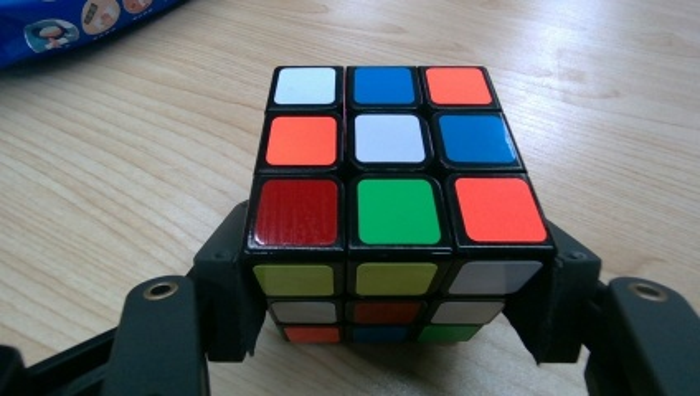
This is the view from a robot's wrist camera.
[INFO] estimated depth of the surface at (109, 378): 46mm
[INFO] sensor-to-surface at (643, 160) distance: 154mm
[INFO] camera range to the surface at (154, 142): 153mm
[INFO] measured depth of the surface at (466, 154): 70mm
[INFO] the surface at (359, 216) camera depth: 62mm
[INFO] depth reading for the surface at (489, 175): 67mm
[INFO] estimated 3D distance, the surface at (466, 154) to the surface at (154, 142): 135mm
